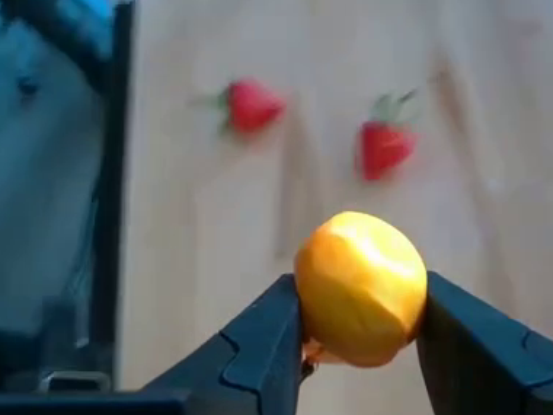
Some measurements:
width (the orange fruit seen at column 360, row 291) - 25 mm
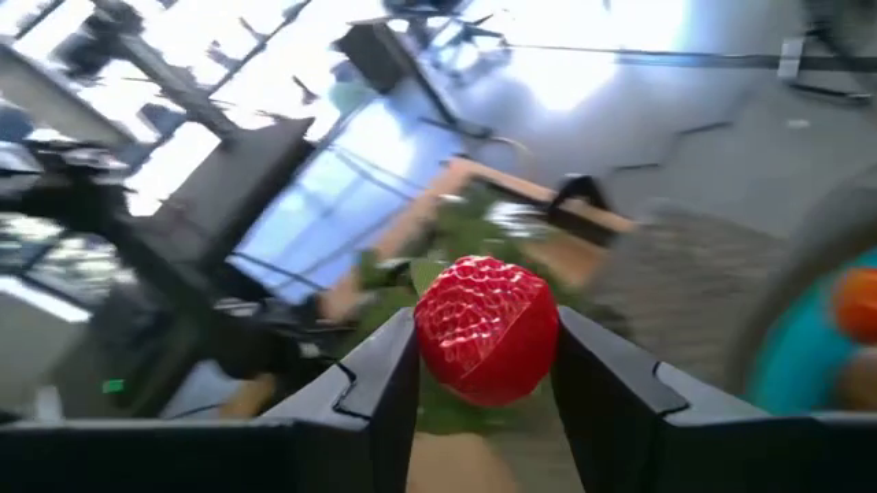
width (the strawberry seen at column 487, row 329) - 30 mm
